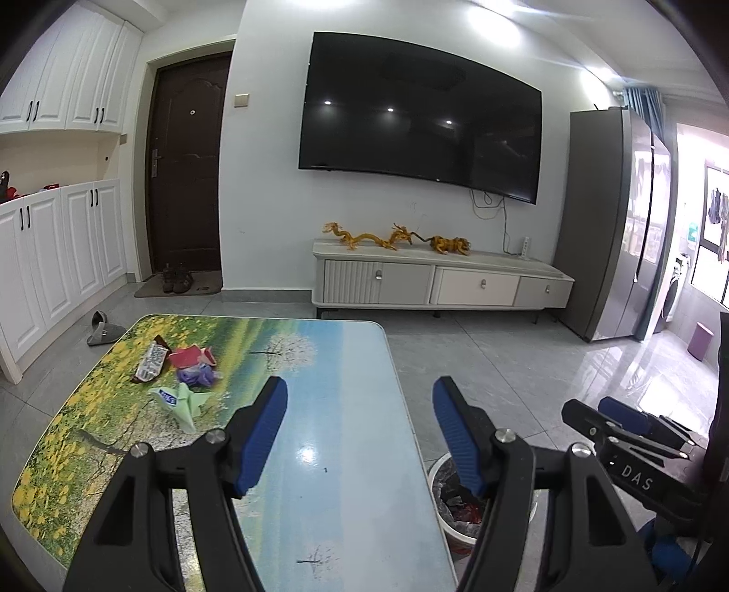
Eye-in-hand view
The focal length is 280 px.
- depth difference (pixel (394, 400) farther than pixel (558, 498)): 0.3 m
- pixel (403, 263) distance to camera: 1.4 m
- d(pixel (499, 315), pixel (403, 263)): 0.9 m
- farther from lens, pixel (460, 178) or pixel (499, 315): pixel (499, 315)
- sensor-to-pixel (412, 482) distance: 0.3 m
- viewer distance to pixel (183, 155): 1.7 m
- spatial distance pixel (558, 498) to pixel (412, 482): 0.3 m
